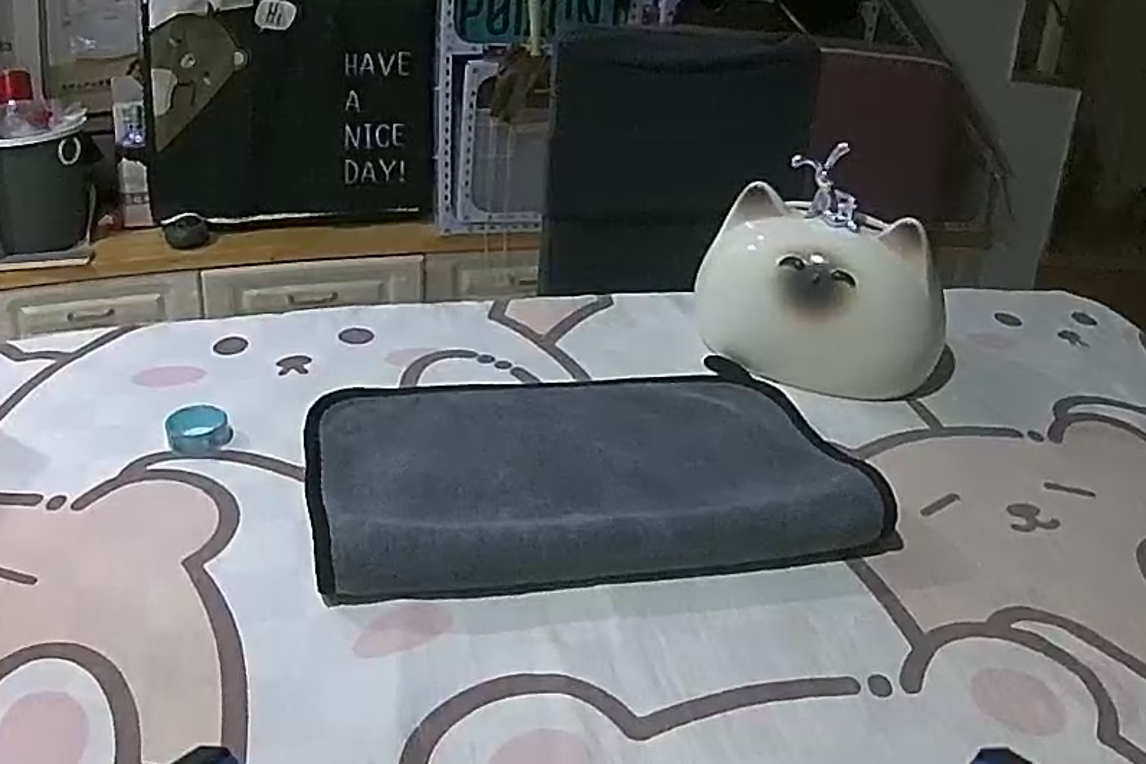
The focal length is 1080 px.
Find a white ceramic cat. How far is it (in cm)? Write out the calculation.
Location: (825, 298)
Edges: (724, 220), (944, 337)
Size in the image = sqrt((944 - 724)^2 + (337 - 220)^2) = 249 px
True size: about 17.1 cm
Depth = focal length * true size / size in the image = 1080 * 17.1 / 249 = 74.2 cm
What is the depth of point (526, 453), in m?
0.61
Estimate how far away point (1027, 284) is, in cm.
273.4
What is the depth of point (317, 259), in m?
2.18
